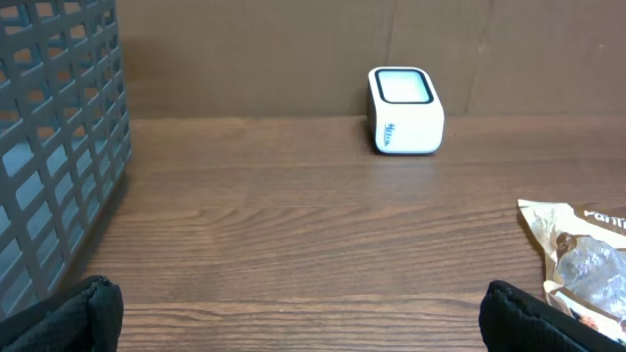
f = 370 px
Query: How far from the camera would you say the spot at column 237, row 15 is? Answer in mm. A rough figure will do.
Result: Roughly 544 mm
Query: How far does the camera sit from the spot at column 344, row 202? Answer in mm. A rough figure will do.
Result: Roughly 415 mm
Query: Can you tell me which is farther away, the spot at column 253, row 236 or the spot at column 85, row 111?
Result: The spot at column 253, row 236
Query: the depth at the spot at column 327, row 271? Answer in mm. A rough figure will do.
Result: Roughly 327 mm
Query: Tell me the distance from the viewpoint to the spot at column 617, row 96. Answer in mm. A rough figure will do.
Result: Roughly 640 mm
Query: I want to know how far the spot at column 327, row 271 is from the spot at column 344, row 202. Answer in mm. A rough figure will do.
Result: Roughly 105 mm
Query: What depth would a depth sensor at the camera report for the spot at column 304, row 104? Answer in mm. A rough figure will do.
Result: Roughly 618 mm
